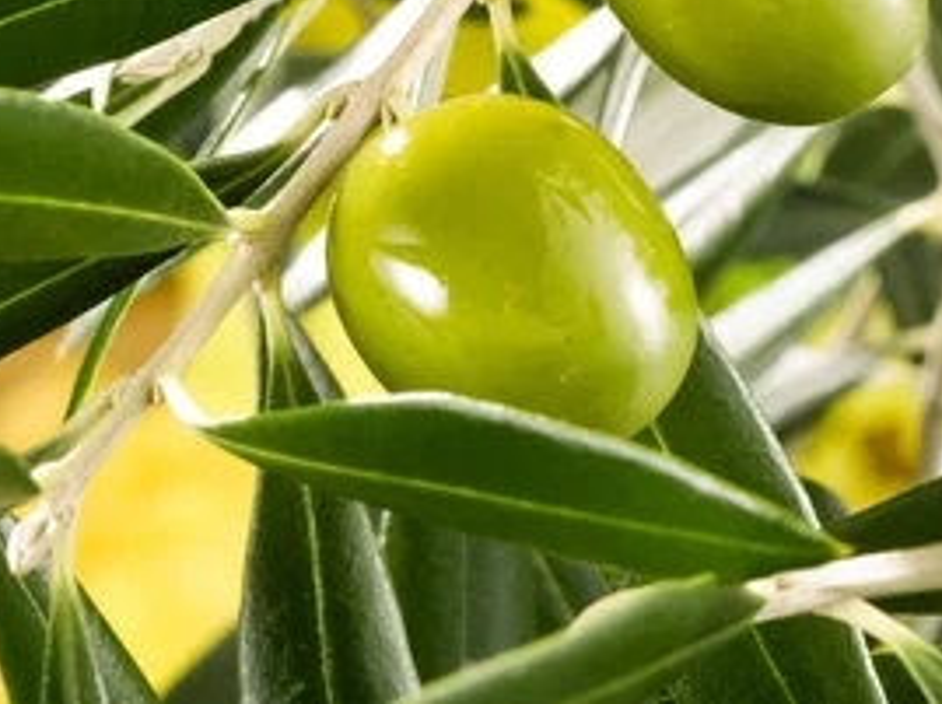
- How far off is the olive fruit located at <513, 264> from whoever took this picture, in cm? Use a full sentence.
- From the lens, the olive fruit located at <513, 264> is about 20.6 cm away.
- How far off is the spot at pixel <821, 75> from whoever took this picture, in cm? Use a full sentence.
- From the lens, the spot at pixel <821, 75> is about 21.4 cm away.
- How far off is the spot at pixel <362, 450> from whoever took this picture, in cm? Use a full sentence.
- From the lens, the spot at pixel <362, 450> is about 19.9 cm away.
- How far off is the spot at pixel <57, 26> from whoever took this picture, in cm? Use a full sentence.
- From the lens, the spot at pixel <57, 26> is about 22.4 cm away.
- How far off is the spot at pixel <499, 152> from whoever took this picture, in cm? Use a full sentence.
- From the lens, the spot at pixel <499, 152> is about 20.9 cm away.
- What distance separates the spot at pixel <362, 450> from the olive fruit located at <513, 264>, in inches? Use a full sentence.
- Between the spot at pixel <362, 450> and the olive fruit located at <513, 264>, the distance is 0.6 in.
